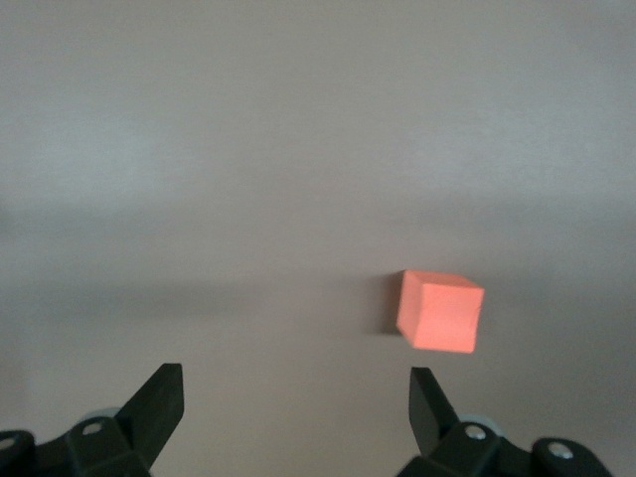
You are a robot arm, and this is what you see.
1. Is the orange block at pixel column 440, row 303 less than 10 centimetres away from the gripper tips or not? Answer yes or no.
no
